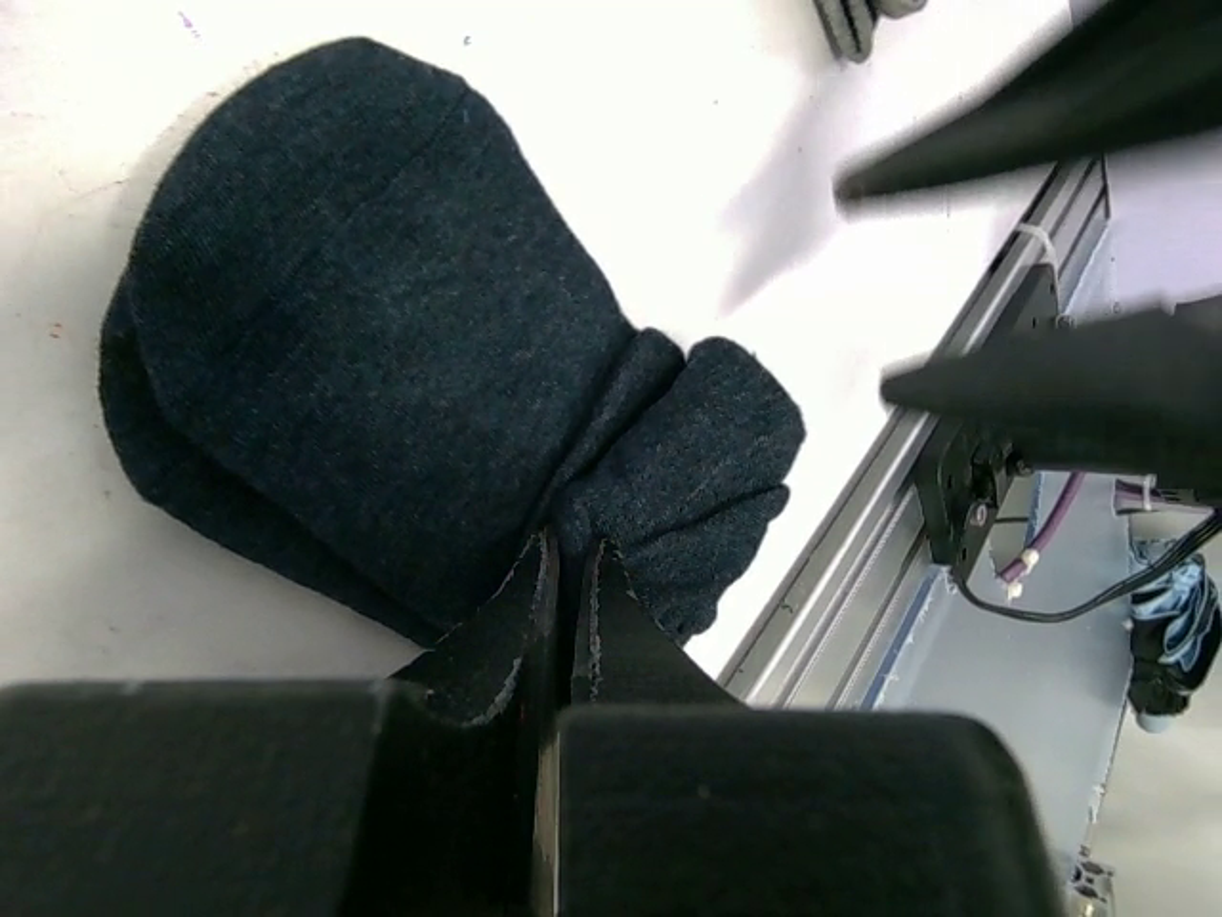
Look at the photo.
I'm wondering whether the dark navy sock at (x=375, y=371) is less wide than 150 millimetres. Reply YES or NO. YES
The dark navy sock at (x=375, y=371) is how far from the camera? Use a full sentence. The distance from the camera to the dark navy sock at (x=375, y=371) is 4.9 inches.
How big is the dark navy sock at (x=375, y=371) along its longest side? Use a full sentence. Based on the photo, the length of the dark navy sock at (x=375, y=371) is estimated at 4.8 inches.
